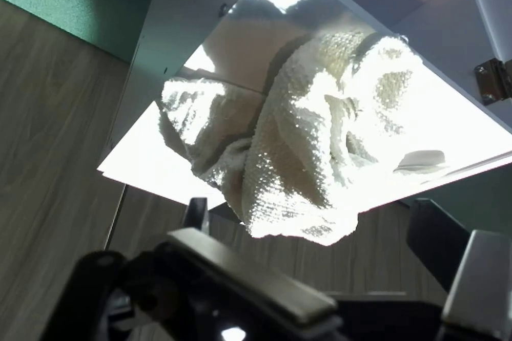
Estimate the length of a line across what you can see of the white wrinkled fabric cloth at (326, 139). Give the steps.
Real size ≈ 17.6 cm
Endpoints: (198, 177), (415, 114)
Size in the image = sqrt((415 - 198)^2 + (177 - 114)^2) = 226 px
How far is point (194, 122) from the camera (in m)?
0.279
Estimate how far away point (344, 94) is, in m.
0.223
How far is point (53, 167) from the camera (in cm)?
76.4
